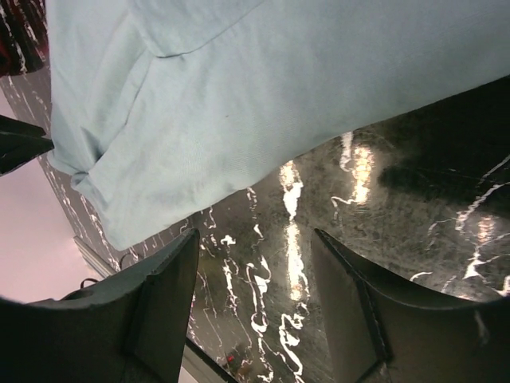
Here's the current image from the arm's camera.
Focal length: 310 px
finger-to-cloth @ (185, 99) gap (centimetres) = 12
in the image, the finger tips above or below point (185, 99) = below
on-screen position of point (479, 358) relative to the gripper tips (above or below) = below
